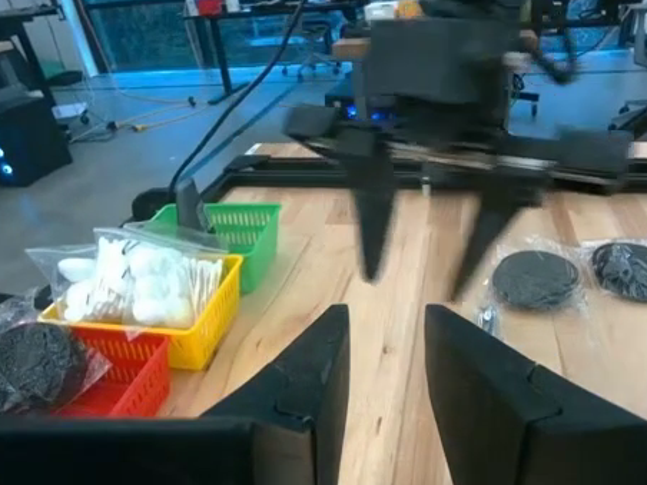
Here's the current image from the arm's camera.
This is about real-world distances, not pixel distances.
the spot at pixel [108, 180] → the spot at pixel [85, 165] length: 0.5 metres
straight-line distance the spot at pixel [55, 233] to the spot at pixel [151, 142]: 1.4 metres
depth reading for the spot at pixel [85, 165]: 3.6 metres
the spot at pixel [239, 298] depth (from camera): 0.5 metres
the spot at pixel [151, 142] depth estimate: 3.8 metres
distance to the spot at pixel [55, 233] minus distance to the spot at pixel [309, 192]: 1.9 metres
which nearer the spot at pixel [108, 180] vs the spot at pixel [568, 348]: The spot at pixel [568, 348]
